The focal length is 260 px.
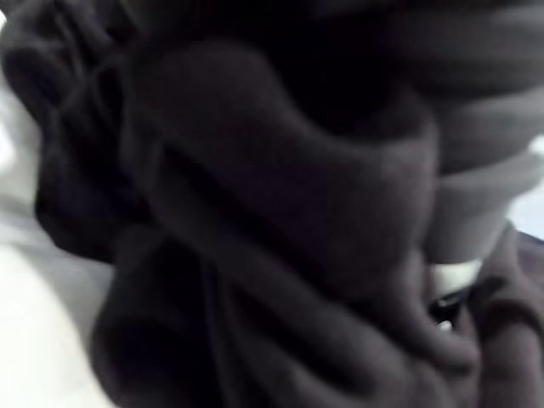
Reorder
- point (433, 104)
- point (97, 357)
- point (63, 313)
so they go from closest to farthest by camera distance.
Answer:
point (433, 104)
point (97, 357)
point (63, 313)

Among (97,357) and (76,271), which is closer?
(97,357)

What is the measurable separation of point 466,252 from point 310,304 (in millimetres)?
40

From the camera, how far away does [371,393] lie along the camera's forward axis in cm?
5.6

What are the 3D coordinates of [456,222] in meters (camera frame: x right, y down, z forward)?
(0.038, 0.002, 0.055)

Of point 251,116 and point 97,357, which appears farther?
point 97,357

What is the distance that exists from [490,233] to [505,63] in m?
0.037

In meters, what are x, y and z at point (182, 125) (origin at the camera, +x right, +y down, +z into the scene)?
(-0.019, -0.017, 0.051)

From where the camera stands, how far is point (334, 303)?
5.5cm

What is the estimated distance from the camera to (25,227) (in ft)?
0.343

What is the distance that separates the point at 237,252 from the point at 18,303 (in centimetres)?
9.2

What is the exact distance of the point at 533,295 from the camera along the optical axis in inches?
3.71

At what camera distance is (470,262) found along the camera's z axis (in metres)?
0.065

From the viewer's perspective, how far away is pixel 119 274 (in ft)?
0.247

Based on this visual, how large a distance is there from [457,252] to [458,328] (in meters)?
0.029

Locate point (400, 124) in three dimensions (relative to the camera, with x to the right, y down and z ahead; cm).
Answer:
(2.2, -1.6, 4.6)

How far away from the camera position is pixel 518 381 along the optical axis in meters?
0.082

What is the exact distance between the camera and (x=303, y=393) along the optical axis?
0.054 metres

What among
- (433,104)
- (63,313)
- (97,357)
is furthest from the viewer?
(63,313)

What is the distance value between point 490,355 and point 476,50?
0.308ft

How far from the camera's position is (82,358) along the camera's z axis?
0.082m

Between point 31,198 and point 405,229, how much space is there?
0.453ft

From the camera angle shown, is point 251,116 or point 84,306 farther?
point 84,306
